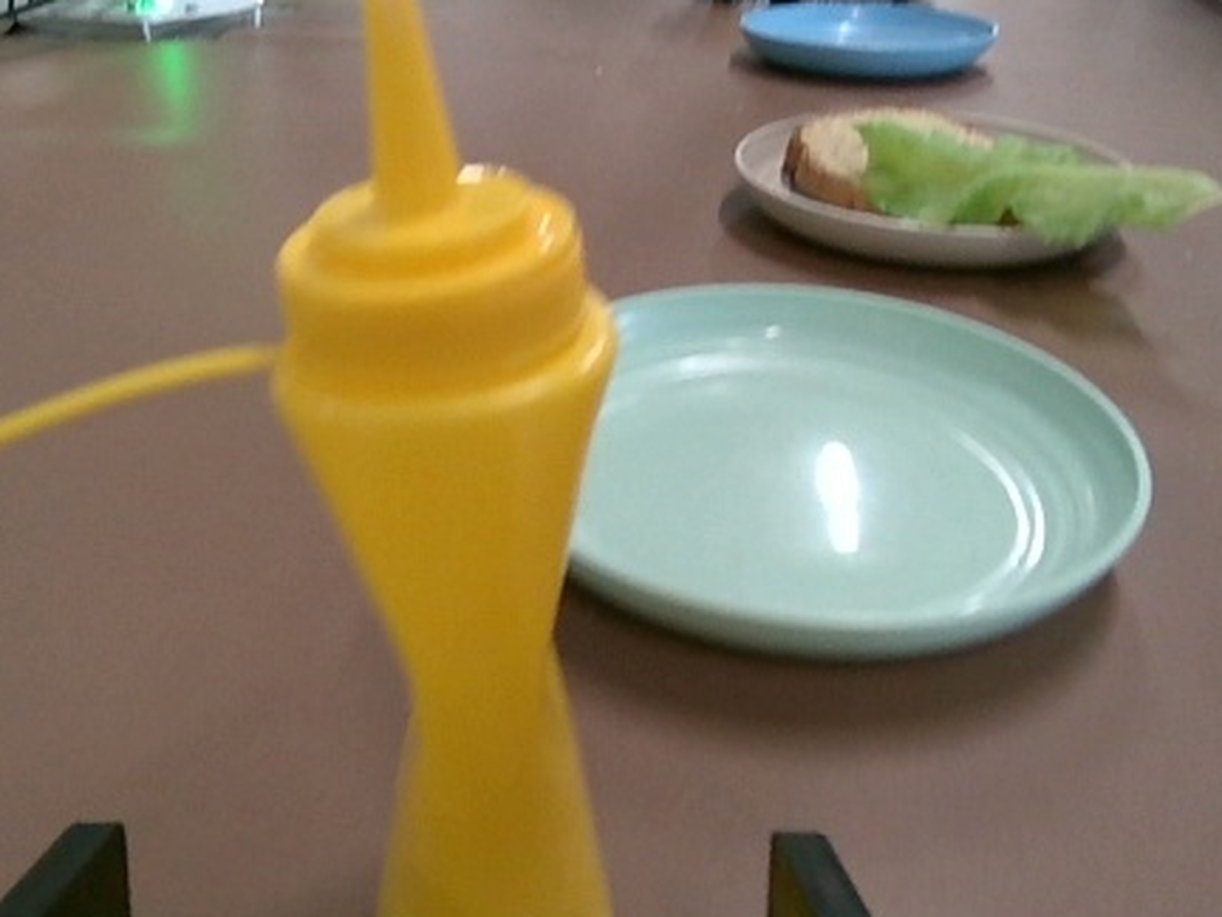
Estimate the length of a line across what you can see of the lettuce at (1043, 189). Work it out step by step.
True span ≈ 14.6 cm
Edge pixels: (870, 166), (1197, 211)
Span in pixels = √((1197 − 870)² + (211 − 166)²) = 330 px
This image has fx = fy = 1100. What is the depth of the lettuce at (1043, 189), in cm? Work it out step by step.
Depth = focal length × true span / span in pixels = 1100 × 14.6 / 330 = 48.7 cm
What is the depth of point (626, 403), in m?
0.382
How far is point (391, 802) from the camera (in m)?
0.245
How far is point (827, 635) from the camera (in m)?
0.257
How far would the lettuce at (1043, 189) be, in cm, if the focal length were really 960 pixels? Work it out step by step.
Depth = focal length × true span / span in pixels = 960 × 14.6 / 330 = 42.5 cm
